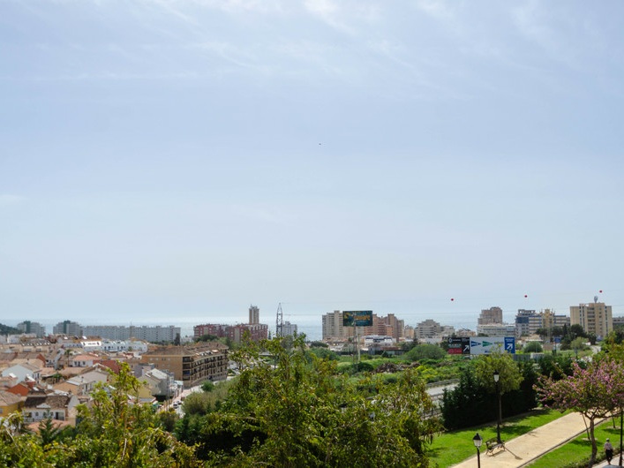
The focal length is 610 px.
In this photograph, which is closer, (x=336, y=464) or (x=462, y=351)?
(x=336, y=464)

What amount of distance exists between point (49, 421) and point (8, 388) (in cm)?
2785

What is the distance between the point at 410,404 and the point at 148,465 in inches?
255

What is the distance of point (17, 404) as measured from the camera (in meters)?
51.9

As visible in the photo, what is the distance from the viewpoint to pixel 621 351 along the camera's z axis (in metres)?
25.0

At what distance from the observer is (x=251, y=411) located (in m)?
9.56

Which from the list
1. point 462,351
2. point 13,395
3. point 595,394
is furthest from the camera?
point 462,351

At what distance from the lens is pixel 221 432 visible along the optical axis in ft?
71.5

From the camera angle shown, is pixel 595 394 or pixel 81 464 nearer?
pixel 81 464

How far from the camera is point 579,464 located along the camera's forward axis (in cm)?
1928

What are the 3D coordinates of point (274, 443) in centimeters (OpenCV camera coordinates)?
(-53, 291, 851)

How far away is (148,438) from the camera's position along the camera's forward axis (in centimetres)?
752

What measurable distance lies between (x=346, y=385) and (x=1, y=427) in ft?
19.3

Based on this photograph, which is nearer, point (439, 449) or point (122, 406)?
point (122, 406)

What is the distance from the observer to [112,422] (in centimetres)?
781

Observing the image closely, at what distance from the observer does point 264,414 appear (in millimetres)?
8764

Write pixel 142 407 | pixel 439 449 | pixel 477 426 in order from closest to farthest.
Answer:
pixel 142 407 < pixel 439 449 < pixel 477 426

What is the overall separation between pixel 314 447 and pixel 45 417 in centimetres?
4447

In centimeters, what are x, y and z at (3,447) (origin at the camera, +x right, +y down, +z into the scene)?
(-332, 229, 658)

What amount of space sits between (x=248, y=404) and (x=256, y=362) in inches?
42.9

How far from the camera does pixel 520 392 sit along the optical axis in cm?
3152

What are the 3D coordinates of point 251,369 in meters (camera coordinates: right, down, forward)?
(-0.99, 2.24, 10.12)

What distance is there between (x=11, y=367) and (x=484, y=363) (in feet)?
217
